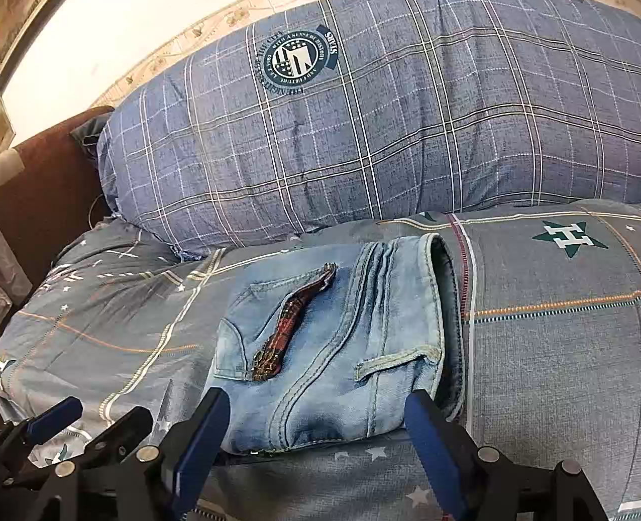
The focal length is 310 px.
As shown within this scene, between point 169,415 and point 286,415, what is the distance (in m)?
0.192

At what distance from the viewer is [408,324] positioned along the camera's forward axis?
0.642ft

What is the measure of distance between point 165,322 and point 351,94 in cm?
49.5

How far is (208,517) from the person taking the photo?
181mm

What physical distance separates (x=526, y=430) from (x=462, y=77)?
1.679 ft

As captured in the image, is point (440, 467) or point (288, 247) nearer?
point (440, 467)

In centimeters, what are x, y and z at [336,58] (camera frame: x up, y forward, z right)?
(36.5, 46.5, 3.1)

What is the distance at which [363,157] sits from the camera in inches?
19.80

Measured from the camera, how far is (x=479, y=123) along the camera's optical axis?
431 mm

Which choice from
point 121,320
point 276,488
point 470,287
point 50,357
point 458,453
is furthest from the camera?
point 121,320

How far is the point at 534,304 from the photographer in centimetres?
25.1

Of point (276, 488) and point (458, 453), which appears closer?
point (458, 453)

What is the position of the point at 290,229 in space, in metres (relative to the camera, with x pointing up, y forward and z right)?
(0.060, 0.583, -0.057)

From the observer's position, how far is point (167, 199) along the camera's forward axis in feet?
2.023

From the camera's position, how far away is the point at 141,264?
0.574 m

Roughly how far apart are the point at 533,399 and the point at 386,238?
0.307 metres

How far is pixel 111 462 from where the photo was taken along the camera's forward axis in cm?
9.8

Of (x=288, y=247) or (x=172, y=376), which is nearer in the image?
(x=172, y=376)

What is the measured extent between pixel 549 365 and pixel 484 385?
0.213 ft

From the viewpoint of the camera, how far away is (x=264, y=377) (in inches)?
8.30

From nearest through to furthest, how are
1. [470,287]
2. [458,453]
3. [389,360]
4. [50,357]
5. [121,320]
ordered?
[458,453] < [389,360] < [470,287] < [50,357] < [121,320]

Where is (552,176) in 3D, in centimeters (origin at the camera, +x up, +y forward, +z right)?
(16.6, 41.5, 40.4)

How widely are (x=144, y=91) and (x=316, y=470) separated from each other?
0.818m
